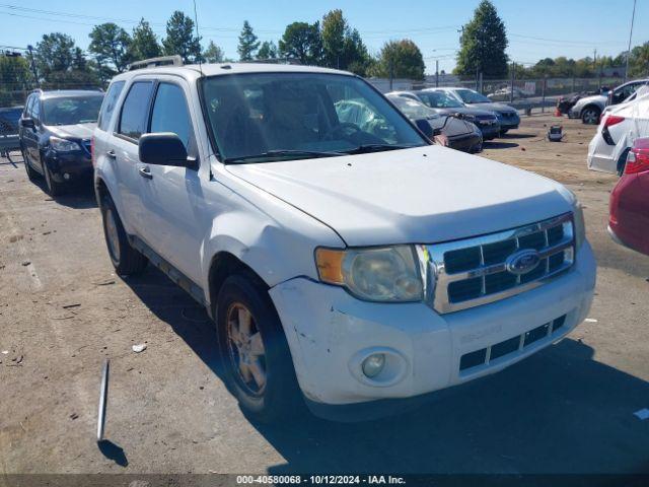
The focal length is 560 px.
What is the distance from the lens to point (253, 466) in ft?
9.53

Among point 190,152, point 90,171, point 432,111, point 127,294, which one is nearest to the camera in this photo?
point 190,152

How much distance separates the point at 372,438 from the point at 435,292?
1086 millimetres

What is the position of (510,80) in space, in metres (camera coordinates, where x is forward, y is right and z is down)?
(30.36, 10.09, -8.83)

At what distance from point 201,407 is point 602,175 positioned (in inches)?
374

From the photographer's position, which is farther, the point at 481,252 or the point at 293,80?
the point at 293,80

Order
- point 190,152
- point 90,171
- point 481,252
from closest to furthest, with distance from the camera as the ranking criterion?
point 481,252
point 190,152
point 90,171

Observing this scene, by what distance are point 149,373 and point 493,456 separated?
2.31 m

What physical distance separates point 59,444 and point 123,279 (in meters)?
2.81

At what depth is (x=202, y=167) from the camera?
3.43m

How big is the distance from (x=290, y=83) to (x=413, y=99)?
11748 millimetres

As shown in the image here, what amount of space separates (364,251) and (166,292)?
3375 millimetres

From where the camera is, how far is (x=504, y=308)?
2605mm

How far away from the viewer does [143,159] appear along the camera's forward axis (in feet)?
11.3

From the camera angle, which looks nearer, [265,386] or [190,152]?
[265,386]

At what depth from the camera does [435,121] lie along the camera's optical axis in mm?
13062

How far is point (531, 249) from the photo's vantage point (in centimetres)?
274

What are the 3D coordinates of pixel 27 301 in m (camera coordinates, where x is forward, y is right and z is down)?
(5.29, -2.81, 0.55)

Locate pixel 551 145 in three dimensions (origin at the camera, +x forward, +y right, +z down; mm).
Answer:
(15766, 6385, -2757)

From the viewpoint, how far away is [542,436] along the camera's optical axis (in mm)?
3010

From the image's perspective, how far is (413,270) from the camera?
247 centimetres

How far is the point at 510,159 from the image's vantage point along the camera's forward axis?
12773 mm

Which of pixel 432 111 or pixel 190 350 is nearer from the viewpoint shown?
pixel 190 350
